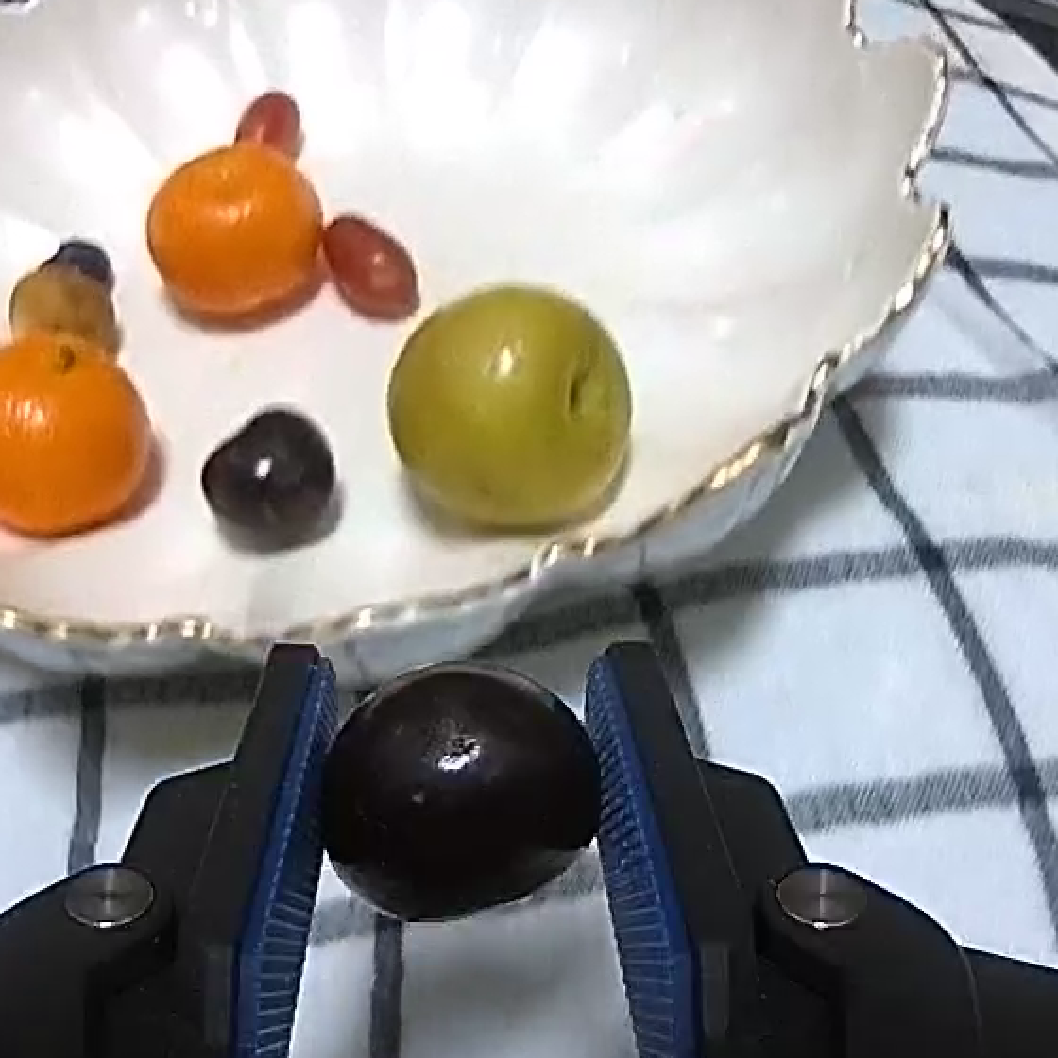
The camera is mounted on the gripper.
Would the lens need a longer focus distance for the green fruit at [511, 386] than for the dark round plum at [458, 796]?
yes
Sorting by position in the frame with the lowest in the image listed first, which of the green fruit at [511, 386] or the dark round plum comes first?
the dark round plum
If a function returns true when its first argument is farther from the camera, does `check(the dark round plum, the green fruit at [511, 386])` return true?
no
